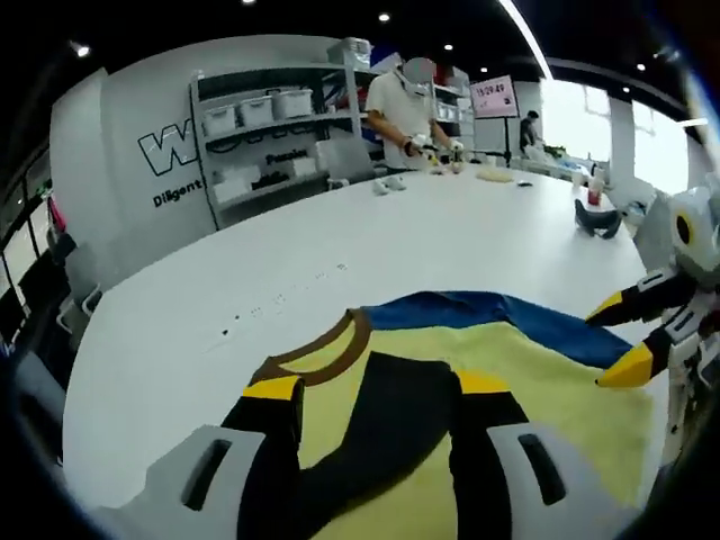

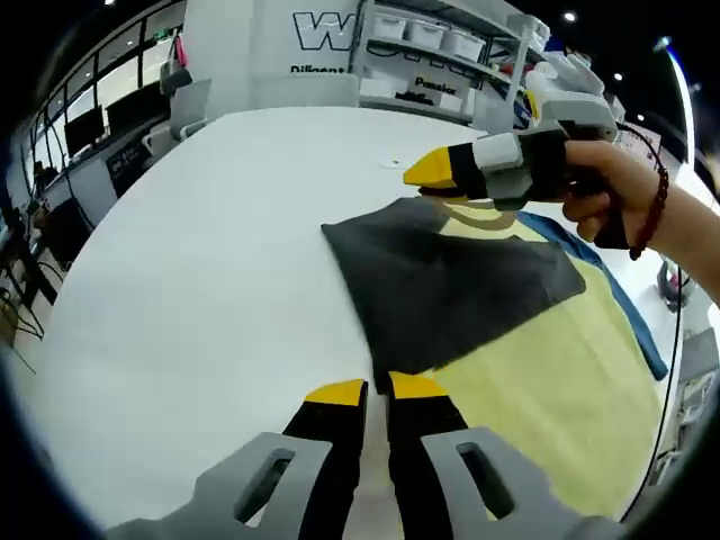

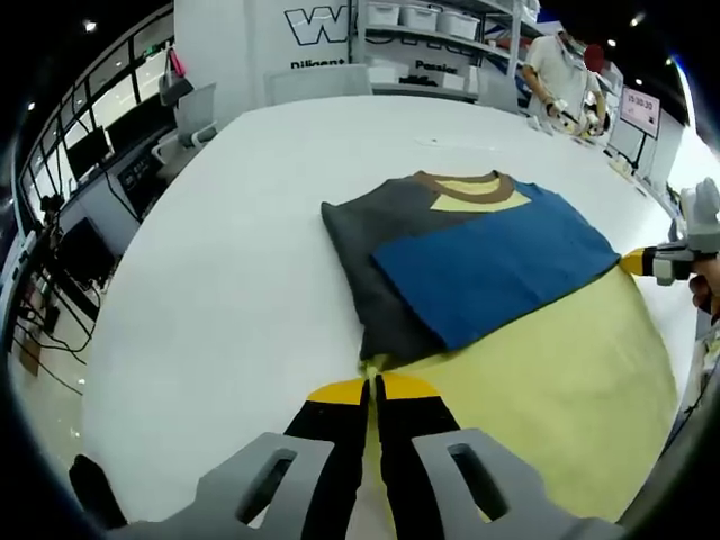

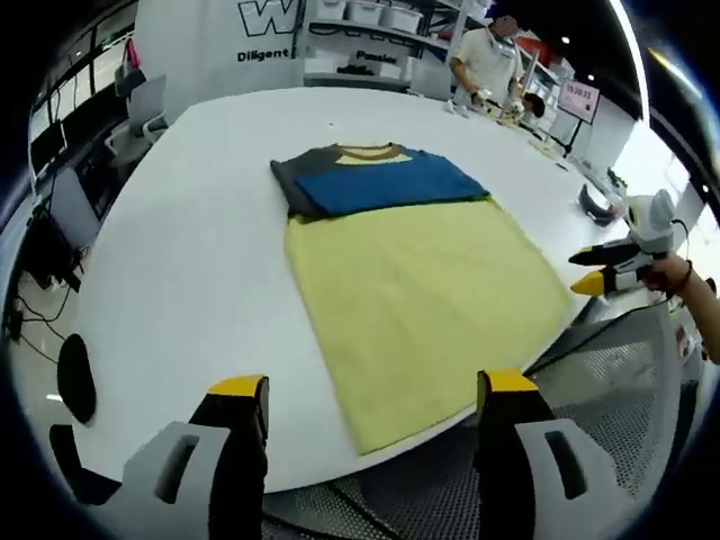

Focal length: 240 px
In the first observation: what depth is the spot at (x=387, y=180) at 92.5 cm
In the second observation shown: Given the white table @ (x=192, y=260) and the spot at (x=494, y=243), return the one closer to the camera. The white table @ (x=192, y=260)
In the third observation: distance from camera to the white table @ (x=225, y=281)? 16.7 cm
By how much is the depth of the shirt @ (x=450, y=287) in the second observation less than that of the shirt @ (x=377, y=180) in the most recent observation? 16.2 cm
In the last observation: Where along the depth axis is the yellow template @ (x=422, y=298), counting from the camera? 22.7 cm
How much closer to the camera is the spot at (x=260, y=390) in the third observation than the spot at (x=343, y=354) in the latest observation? 6.5 cm
